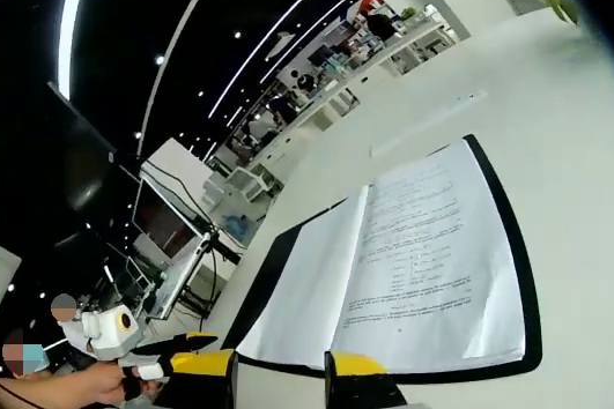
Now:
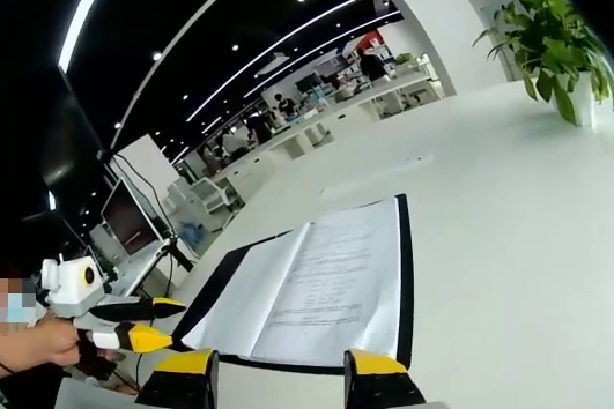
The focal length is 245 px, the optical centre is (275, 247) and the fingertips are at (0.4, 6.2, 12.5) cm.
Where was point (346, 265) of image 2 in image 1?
[432, 228]
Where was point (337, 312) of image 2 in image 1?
[437, 294]
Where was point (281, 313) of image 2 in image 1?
[359, 304]
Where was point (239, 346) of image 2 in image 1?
[309, 353]
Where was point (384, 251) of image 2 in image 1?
[476, 203]
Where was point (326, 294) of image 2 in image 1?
[416, 270]
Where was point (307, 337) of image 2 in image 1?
[402, 335]
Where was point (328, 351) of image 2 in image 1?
[436, 352]
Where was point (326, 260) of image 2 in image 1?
[404, 226]
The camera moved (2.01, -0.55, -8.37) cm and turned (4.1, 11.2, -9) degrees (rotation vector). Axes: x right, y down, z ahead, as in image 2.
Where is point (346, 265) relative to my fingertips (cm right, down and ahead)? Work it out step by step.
Match in image 1: (432, 228)
Lens distortion: too large to triangulate
Depth by eye ≈ 32.8 cm
Right of the camera ≈ 9.7 cm
Down from the camera ≈ 2.4 cm
From the fingertips = (right, down, depth) - fingertips = (9.7, 2.4, 32.8) - (0.4, 6.2, 12.5) = (9.3, -3.8, 20.3) cm
Between the fingers? no
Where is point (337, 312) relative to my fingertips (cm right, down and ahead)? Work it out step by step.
Match in image 1: (437, 294)
Lens distortion: too large to triangulate
Depth by eye ≈ 26.9 cm
Right of the camera ≈ 7.1 cm
Down from the camera ≈ 7.5 cm
From the fingertips = (right, down, depth) - fingertips = (7.1, 7.5, 26.9) - (0.4, 6.2, 12.5) = (6.7, 1.3, 14.4) cm
Between the fingers? no
